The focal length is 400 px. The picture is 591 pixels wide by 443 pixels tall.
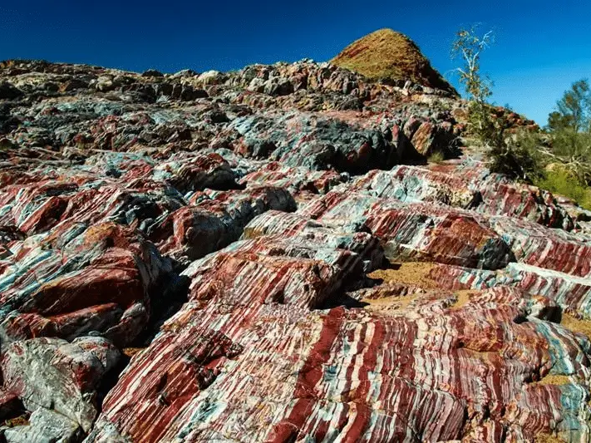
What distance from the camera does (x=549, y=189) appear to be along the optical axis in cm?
2790

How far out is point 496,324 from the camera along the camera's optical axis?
37.6 ft

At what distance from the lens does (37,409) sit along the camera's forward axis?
9.42 m

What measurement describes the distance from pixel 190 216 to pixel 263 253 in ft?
14.2

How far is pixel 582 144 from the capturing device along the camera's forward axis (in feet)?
110

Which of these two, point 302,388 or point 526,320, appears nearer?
point 302,388

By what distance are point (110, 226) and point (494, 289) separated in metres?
13.6

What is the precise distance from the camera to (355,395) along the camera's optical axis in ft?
30.3

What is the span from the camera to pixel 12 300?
11.3 m

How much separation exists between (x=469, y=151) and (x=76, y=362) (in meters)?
33.8

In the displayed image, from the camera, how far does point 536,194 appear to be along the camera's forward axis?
2160 cm

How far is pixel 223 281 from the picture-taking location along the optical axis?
13.3 metres

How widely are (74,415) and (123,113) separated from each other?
37.9m

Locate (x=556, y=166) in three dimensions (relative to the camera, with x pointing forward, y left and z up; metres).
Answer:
(31.01, -20.03, 4.21)

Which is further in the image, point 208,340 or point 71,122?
point 71,122

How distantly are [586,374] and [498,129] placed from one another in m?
24.0

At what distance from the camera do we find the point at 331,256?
1456cm

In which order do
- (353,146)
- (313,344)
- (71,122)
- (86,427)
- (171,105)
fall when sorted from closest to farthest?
(86,427) → (313,344) → (353,146) → (71,122) → (171,105)

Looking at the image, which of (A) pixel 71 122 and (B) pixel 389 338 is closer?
(B) pixel 389 338

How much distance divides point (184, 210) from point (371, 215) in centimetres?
851

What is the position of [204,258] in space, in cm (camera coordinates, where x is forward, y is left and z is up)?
(1628, 367, -148)

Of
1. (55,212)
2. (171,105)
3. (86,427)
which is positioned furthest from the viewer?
(171,105)

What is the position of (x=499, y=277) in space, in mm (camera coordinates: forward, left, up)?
(15862, -8001, -2186)
